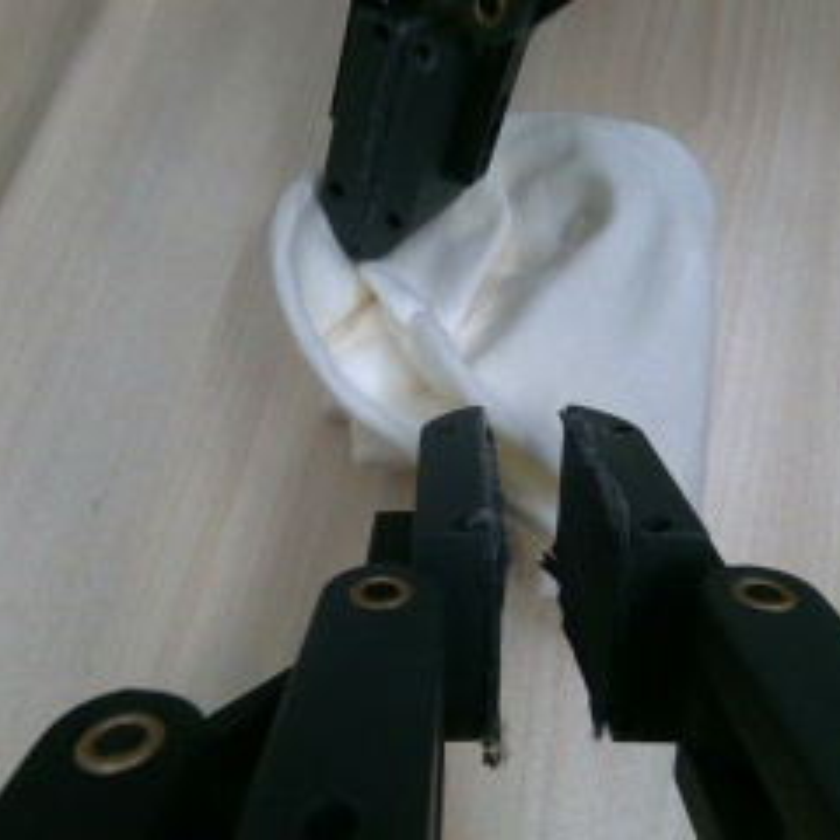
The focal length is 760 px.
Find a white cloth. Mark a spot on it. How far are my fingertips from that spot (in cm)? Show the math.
Where the fingertips would meet: at (523, 470), depth ≈ 11.4 cm
White cloth: at (533, 309), depth ≈ 11.5 cm
Forward = object depth - fingertip depth = 11.5 - 11.4 = 0.1 cm
Right of the fingertips ≈ 0.2 cm
Down from the fingertips ≈ -2.4 cm
Distance = √(forward² + right² + down²) = √(0.1² + 0.2² + (-2.4)²) = 2.4 cm
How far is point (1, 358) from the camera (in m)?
0.143
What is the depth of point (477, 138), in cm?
11.8
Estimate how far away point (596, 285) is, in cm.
11.9
